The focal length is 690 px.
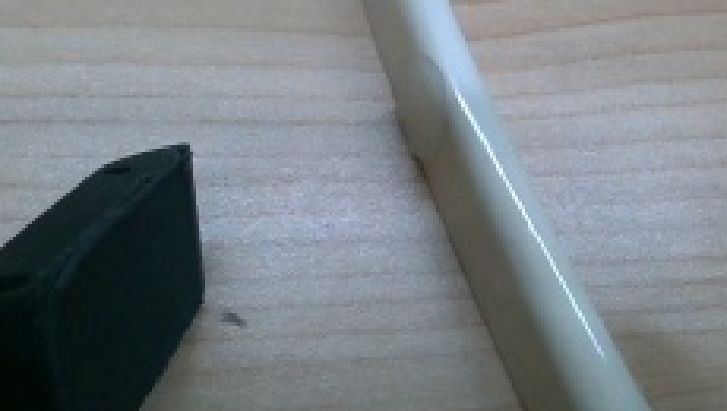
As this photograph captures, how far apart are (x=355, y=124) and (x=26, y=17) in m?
0.06

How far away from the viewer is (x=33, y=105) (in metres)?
0.11

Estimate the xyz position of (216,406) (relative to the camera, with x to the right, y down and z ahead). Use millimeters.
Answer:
(-20, 27, 98)

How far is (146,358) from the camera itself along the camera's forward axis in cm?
7.9

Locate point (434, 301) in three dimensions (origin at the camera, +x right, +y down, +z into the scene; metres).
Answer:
(0.011, 0.015, 0.106)

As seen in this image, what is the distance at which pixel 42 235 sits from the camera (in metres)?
0.07

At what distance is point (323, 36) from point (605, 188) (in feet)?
0.19

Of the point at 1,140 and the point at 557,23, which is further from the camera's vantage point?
the point at 557,23

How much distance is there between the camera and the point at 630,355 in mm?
105

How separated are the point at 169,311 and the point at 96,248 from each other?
1.7 cm

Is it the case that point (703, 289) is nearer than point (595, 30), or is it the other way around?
point (703, 289)

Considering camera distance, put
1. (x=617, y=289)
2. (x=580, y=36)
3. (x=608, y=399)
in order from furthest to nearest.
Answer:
(x=580, y=36) > (x=617, y=289) > (x=608, y=399)

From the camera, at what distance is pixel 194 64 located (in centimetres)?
12.0

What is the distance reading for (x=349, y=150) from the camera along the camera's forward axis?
4.55 inches

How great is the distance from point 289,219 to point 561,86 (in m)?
0.06

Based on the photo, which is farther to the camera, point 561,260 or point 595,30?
point 595,30

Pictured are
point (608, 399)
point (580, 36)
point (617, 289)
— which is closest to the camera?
point (608, 399)

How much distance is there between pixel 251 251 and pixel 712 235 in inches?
3.06

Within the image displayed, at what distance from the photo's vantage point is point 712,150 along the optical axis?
0.12 m

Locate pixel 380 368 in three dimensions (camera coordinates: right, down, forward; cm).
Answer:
(0.3, 2.3, 10.2)

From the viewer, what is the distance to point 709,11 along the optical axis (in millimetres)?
137

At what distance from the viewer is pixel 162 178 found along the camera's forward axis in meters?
0.08

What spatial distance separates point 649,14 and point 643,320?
0.214 feet
